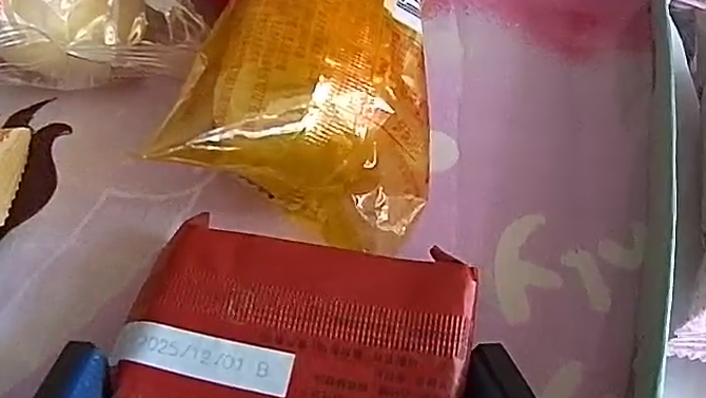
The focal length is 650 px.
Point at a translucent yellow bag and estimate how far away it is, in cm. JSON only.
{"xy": [305, 90], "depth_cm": 12.6}
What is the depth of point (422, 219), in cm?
15.3
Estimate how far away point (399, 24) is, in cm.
13.5
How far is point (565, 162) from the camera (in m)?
0.16
